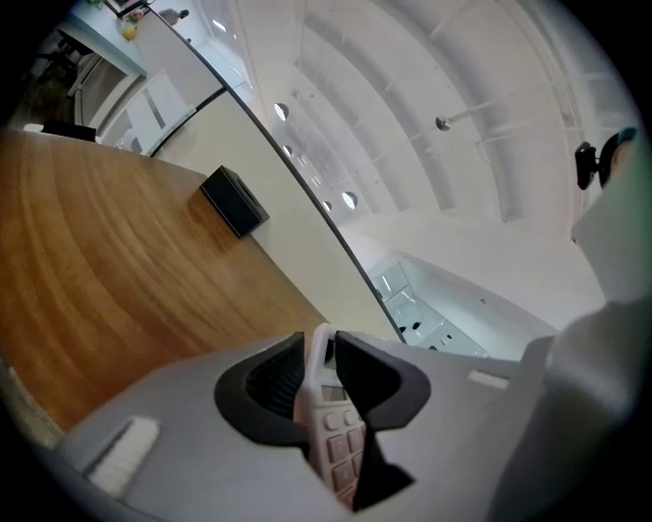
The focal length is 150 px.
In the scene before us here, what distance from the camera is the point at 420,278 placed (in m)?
3.69

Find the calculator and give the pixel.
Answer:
(331, 417)

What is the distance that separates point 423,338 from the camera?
3.46 meters

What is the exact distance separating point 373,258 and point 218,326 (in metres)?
4.20

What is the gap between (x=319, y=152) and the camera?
513.0 cm

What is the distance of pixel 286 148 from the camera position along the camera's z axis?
5230 mm

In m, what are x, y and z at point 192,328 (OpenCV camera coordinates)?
(-0.167, 0.087, 0.150)

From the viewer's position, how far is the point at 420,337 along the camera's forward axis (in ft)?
11.58

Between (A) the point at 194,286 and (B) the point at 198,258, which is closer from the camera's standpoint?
(A) the point at 194,286

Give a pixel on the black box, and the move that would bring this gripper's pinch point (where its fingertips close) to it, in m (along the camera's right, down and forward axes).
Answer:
(233,201), offset (-0.271, -0.224, 0.285)

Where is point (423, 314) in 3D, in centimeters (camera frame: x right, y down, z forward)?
(282.4, 156.1, 381.7)

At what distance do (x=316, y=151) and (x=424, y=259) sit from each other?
17.498ft

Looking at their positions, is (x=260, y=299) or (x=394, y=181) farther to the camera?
(x=394, y=181)

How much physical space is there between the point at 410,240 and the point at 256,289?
386.0 centimetres

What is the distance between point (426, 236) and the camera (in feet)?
10.37

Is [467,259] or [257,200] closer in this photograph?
[257,200]

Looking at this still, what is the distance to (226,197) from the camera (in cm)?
38.6

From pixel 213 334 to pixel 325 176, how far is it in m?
6.77

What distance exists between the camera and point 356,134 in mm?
3466
